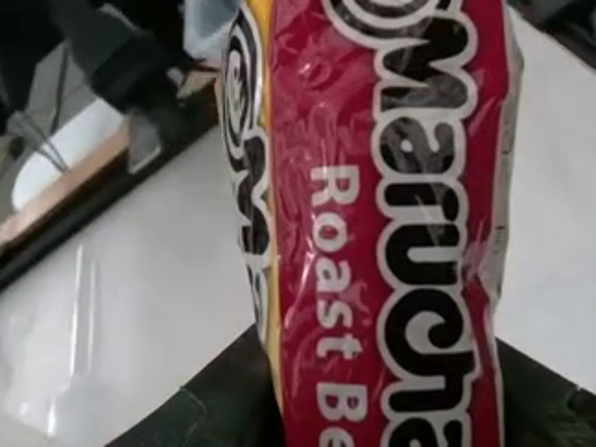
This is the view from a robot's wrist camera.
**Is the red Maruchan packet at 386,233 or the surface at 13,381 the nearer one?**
The red Maruchan packet at 386,233 sits closer.

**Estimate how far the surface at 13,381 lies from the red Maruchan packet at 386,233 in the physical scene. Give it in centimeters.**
Somewhere around 73.4 centimeters.

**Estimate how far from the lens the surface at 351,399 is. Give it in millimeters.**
Around 66 millimeters.

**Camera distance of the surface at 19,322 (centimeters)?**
Approximately 76.0 centimeters.

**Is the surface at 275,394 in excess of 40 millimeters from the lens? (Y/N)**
Y

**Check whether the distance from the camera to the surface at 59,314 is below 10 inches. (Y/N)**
N

